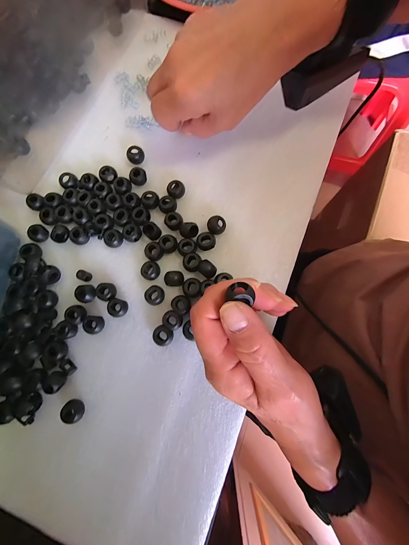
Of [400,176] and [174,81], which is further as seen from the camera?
[400,176]

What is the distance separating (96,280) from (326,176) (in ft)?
5.25

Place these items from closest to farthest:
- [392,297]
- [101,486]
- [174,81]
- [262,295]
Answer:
[262,295] → [174,81] → [392,297] → [101,486]

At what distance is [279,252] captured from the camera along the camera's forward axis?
0.23 m

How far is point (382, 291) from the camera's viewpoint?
0.983 ft

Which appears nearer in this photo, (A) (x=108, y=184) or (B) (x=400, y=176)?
(A) (x=108, y=184)

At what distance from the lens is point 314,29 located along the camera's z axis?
0.568 feet

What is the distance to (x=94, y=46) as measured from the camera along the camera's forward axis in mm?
311

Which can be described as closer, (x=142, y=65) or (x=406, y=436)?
(x=406, y=436)

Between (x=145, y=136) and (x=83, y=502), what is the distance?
0.49 m

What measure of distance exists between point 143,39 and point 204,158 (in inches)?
8.11

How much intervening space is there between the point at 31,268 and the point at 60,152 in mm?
137

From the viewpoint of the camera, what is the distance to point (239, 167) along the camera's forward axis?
26.9 centimetres

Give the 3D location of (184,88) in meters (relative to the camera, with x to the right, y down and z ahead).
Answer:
(-0.016, -0.147, 0.192)

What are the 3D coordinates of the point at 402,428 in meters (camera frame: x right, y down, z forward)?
(0.183, 0.145, 0.223)

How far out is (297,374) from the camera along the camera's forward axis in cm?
14.2

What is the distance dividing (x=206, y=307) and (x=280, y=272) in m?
0.11

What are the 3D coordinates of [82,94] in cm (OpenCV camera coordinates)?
(-15.1, -22.0, 29.7)

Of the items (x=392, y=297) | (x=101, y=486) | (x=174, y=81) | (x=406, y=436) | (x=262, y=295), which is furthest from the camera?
(x=101, y=486)

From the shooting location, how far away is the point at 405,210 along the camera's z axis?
2.037 ft

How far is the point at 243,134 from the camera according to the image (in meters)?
0.28

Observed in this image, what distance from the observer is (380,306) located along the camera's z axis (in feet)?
0.96

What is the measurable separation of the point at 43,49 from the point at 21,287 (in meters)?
0.30
